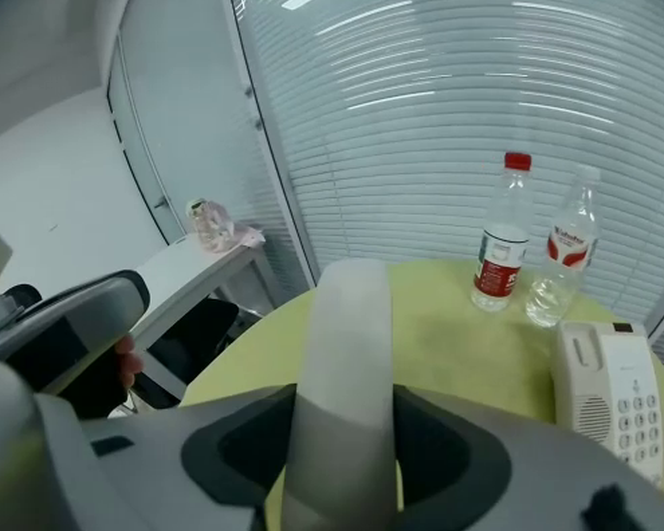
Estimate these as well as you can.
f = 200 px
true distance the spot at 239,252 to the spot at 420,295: 23 in
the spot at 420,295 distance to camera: 13 in
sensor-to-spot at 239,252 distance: 26 in
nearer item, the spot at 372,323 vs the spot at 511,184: the spot at 372,323
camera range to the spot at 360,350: 4 in
